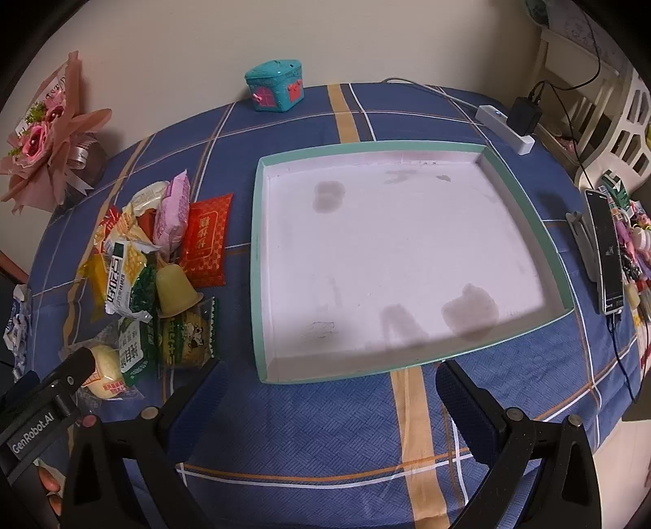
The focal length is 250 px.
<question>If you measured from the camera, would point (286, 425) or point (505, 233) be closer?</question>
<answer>Point (286, 425).</answer>
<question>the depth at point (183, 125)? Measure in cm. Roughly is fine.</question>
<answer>37 centimeters.</answer>
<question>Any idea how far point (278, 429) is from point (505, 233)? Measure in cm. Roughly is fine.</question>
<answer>29 centimeters.</answer>
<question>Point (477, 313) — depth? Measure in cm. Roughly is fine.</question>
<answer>19 centimeters.</answer>
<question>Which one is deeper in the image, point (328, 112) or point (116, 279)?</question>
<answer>Point (328, 112).</answer>
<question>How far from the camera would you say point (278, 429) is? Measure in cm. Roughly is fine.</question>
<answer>16 centimeters.</answer>
